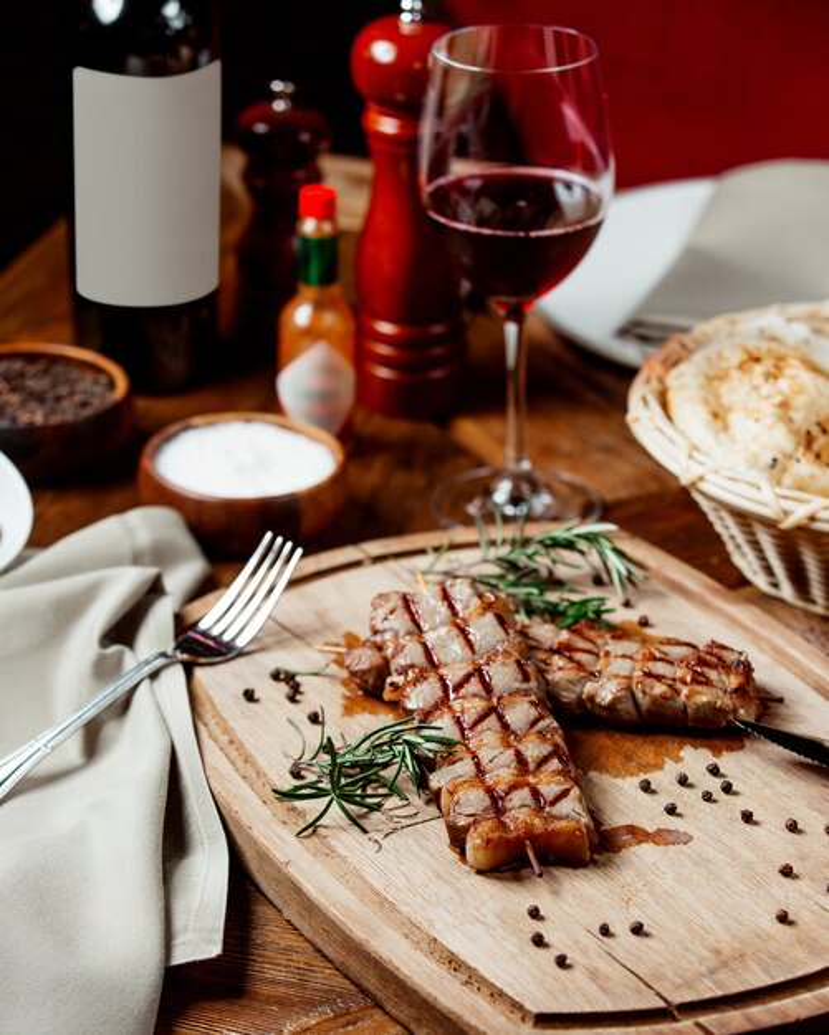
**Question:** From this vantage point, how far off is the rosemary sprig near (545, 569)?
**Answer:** Approximately 99.8 centimeters.

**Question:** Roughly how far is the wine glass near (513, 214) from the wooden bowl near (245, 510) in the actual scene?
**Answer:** Approximately 17.4 centimeters.

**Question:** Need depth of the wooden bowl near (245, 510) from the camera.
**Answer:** Approximately 101.2 centimeters.

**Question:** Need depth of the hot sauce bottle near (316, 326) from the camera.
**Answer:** Approximately 108.7 centimeters.

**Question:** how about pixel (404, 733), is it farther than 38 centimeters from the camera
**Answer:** Yes.

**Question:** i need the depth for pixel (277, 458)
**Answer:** Approximately 105.4 centimeters.

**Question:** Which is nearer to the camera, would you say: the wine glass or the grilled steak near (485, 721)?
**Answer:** The grilled steak.

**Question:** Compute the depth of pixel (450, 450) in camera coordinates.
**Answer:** Approximately 114.0 centimeters.

